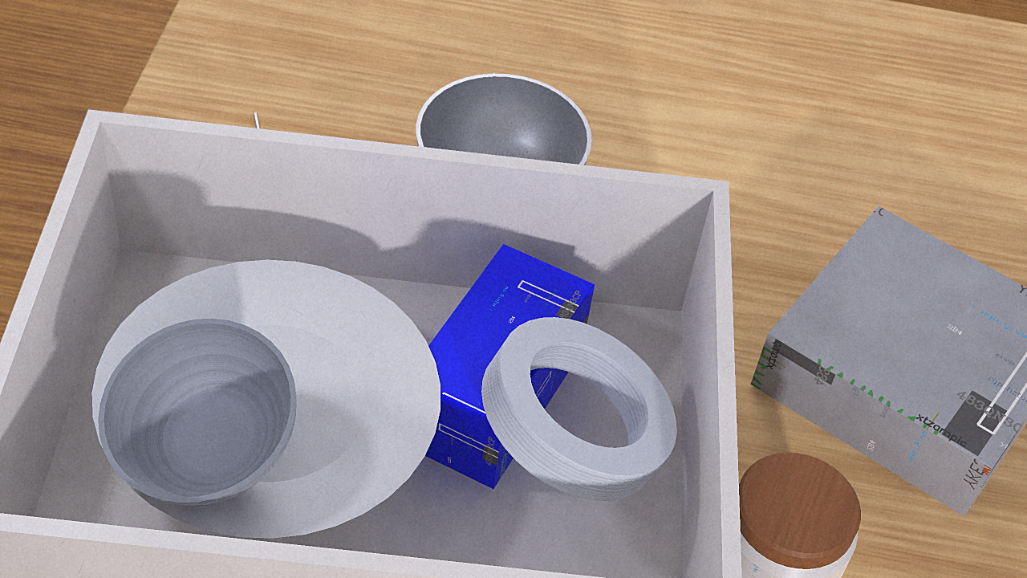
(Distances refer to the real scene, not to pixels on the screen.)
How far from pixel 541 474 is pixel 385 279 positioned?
246 mm

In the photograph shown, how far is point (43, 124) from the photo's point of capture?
208.0 cm

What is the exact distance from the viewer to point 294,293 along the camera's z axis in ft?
2.997

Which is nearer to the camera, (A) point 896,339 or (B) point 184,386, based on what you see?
(B) point 184,386

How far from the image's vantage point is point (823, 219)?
1.099m

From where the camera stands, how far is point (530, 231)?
977 millimetres

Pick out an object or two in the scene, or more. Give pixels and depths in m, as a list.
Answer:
- jar (796, 518): 0.814 m
- box (907, 358): 0.948 m

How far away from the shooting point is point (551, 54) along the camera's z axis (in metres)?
1.191

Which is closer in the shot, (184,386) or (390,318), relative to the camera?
(184,386)

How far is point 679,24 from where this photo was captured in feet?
4.036

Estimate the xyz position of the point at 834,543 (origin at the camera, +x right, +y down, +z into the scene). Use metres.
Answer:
(0.171, 0.136, 0.806)

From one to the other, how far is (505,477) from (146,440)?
22.2 cm

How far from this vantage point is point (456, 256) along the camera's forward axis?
1.000 meters

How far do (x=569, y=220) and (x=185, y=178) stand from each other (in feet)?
0.806

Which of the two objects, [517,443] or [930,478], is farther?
[930,478]

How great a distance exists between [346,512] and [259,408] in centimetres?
7.7

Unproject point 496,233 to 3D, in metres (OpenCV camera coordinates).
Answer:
(-0.011, -0.036, 0.980)

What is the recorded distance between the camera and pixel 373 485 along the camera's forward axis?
2.722ft
